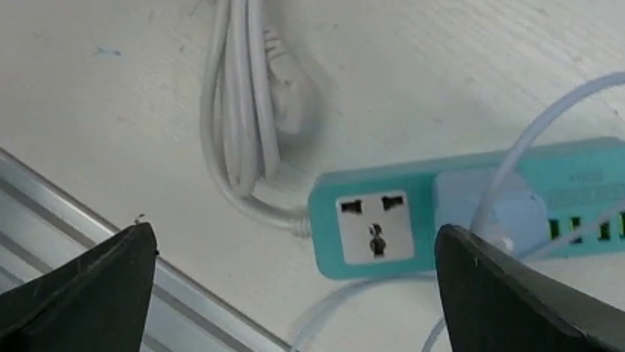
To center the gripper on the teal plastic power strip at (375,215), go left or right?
Right

